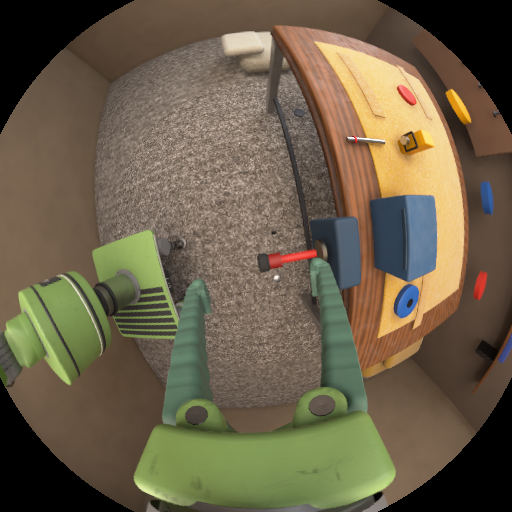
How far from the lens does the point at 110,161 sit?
1.038 m

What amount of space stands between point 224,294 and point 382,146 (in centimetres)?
128.5

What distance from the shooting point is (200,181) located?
111.1 cm

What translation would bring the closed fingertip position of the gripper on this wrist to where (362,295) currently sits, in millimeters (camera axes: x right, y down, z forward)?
(322, 84, 212)

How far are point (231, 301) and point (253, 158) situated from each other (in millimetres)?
1080

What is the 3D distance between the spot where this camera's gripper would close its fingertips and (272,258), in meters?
0.098

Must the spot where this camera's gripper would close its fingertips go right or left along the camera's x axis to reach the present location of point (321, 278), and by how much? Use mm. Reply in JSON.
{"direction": "right", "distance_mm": 64}

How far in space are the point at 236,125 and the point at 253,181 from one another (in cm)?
49.5

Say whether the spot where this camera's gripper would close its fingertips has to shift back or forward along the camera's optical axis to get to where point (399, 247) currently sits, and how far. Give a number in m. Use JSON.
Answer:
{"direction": "forward", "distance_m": 0.070}

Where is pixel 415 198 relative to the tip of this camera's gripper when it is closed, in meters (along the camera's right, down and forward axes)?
(0.347, -0.163, 0.012)

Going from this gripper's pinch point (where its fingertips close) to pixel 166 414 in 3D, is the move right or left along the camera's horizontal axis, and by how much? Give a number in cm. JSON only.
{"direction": "left", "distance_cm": 4.1}

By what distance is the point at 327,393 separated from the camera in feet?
0.142

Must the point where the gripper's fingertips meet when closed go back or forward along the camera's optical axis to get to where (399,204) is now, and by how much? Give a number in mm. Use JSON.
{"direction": "forward", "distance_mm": 41}

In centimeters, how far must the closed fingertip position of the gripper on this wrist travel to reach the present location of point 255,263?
99.3

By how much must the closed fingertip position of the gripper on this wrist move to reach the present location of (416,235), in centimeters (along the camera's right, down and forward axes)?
(35.3, -8.2, 2.8)

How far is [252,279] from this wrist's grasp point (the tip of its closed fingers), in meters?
1.025

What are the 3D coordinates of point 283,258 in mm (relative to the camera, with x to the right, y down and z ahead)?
(53, 5, 324)

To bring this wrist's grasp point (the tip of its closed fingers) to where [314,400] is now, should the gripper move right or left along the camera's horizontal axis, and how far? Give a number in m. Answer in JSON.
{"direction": "right", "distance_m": 0.017}

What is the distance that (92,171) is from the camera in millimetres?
1011

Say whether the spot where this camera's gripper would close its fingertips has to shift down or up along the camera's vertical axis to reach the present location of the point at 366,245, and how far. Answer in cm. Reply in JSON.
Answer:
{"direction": "up", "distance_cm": 6.6}
